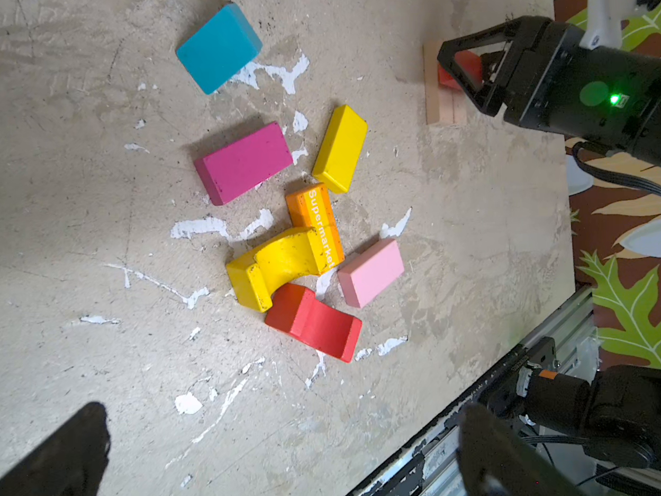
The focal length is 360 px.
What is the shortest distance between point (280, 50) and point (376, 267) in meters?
0.173

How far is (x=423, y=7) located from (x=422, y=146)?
131 millimetres

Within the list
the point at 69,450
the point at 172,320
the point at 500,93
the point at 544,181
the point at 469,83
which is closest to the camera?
the point at 69,450

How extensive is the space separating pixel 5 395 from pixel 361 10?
1.126 feet

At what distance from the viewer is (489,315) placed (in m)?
0.463

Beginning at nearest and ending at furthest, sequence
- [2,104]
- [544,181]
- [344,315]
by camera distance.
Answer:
[2,104], [344,315], [544,181]

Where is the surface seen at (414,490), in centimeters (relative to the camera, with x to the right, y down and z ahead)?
(7.6, 21.4, 36.7)

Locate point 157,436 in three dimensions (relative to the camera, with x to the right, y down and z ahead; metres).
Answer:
(-0.100, 0.101, 0.201)

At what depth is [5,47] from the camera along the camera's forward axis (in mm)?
143

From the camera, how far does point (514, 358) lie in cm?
49.8

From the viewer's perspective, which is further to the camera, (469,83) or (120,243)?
(469,83)

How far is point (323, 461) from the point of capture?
0.289m

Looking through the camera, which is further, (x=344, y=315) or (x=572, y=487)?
(x=344, y=315)

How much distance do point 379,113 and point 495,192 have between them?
21.9cm

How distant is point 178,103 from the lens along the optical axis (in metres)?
0.199

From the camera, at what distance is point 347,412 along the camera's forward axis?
1.004 feet

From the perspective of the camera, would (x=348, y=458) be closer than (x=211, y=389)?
No

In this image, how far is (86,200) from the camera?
0.169 metres

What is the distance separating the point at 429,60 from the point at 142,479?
39.3 cm

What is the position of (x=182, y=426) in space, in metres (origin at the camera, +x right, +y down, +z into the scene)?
(-0.089, 0.099, 0.211)

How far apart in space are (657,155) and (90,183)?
33.6 cm

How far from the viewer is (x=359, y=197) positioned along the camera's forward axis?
30.8 cm

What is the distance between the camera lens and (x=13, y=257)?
15.0 cm
